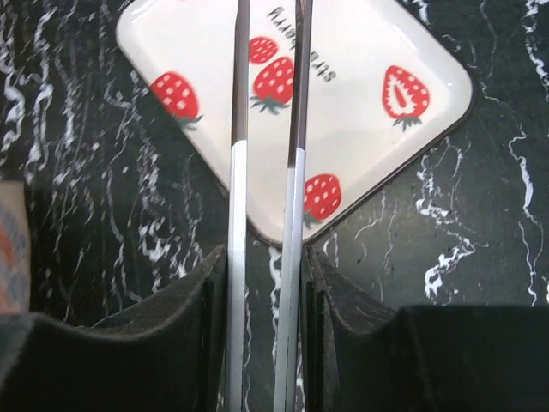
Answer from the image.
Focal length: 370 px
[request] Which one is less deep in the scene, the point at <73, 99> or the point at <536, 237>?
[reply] The point at <536, 237>.
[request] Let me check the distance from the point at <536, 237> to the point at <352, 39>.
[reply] 10.5 inches.
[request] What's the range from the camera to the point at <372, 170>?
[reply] 14.5 inches.
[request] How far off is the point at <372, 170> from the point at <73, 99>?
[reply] 14.2 inches.
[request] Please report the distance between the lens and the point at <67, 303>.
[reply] 16.4 inches.
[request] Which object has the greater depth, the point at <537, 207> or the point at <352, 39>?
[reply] The point at <352, 39>.
